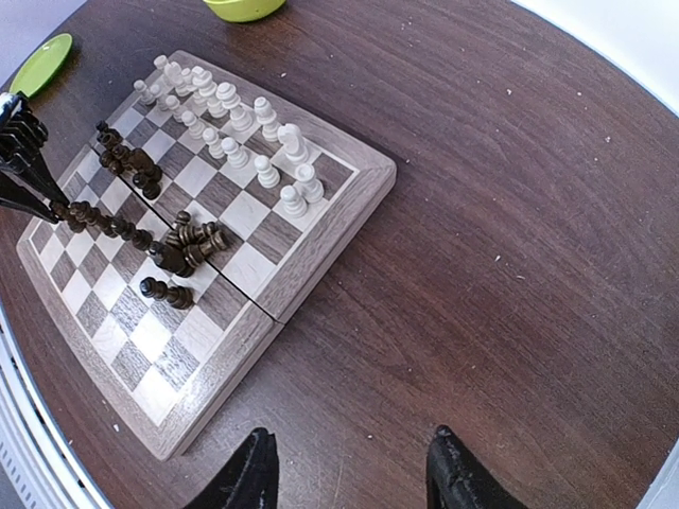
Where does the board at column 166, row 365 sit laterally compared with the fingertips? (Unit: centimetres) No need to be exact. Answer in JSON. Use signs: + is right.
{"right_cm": -13}

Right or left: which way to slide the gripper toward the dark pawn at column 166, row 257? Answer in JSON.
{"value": "left"}

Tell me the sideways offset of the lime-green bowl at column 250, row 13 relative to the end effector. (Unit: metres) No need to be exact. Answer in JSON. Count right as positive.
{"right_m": -0.11}

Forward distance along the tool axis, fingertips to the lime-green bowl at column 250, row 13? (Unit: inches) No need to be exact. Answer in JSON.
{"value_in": 14}

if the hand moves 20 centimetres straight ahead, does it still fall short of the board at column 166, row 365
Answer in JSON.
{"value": false}

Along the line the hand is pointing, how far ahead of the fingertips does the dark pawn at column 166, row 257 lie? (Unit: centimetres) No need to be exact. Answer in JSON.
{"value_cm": 13}

